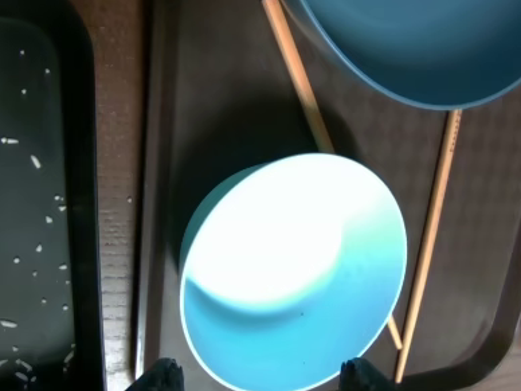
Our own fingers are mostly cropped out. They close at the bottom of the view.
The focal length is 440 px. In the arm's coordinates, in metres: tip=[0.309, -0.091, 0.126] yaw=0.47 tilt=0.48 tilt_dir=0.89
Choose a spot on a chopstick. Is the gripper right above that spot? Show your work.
Chopstick: at (304, 93)
Going straight down, the gripper lands at: (139, 231)
Error right in the image ~ 0.087 m
Error up in the image ~ 0.066 m
Image right, in the arm's axes = (cos(yaw), sin(yaw)) = (cos(0.47), sin(0.47)) = (0.892, 0.453)
Image up, in the arm's axes = (-sin(yaw), cos(yaw)) = (-0.453, 0.892)
Move = error right * image right + error up * image up = 0.087 * (0.892, 0.453) + 0.066 * (-0.453, 0.892) = (0.048, 0.098) m
Goal = tip + move = (0.309, -0.091) + (0.048, 0.098) = (0.357, 0.007) m
Distance to move = sqrt(0.048**2 + 0.098**2) = 0.109 m
Lined up (within 0.02 m)? 0.109 >= 0.02, so no
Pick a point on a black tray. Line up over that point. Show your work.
Black tray: at (226, 122)
Going straight down, the gripper lands at: (139, 231)
Error right in the image ~ 0.046 m
Error up in the image ~ 0.051 m
Image right, in the arm's axes = (cos(yaw), sin(yaw)) = (cos(0.47), sin(0.47)) = (0.892, 0.453)
Image up, in the arm's axes = (-sin(yaw), cos(yaw)) = (-0.453, 0.892)
Move = error right * image right + error up * image up = 0.046 * (0.892, 0.453) + 0.051 * (-0.453, 0.892) = (0.018, 0.066) m
Goal = tip + move = (0.309, -0.091) + (0.018, 0.066) = (0.327, -0.025) m
Distance to move = sqrt(0.018**2 + 0.066**2) = 0.068 m
Already lined up (within 0.02 m)? 0.068 >= 0.02, so no
